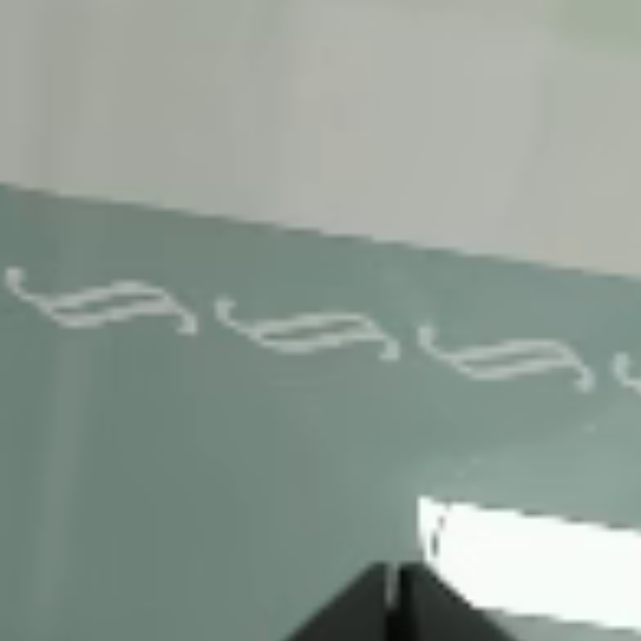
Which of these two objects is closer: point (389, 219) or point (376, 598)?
point (376, 598)

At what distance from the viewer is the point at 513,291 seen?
271 mm

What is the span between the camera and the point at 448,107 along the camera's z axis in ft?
0.830

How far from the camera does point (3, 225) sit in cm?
26.0

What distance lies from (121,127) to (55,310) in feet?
0.123

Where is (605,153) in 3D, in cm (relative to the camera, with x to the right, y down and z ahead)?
(4.9, -2.9, 25.8)

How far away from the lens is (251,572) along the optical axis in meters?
0.300

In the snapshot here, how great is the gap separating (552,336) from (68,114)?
0.315 feet

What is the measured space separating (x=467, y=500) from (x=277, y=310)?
57 mm

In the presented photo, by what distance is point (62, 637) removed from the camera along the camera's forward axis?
306mm

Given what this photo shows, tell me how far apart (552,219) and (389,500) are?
6.6 cm

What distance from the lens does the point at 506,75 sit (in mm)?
250

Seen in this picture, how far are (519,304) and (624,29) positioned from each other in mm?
54

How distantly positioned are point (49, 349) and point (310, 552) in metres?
0.067

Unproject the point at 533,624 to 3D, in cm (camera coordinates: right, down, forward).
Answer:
(4.4, 6.3, 31.0)

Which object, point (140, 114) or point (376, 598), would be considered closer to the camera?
point (376, 598)

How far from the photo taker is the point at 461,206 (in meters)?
0.262

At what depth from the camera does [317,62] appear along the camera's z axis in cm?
24.8

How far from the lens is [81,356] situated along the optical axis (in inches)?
10.78

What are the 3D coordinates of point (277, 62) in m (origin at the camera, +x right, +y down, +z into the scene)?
(-0.007, -0.043, 0.248)

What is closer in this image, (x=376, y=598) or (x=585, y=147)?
(x=376, y=598)
